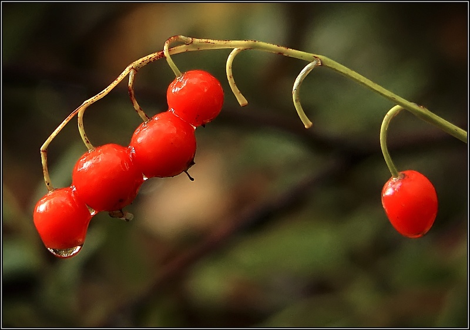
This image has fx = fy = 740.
Question: Tell me the actual length of the cluster of red berries located at (128, 163).
Answer: About 31 mm.

Question: Distance of the yellow-green plant stem located at (258, 47) relative to the cluster of red berries located at (128, 163)?
Answer: About 23 mm.

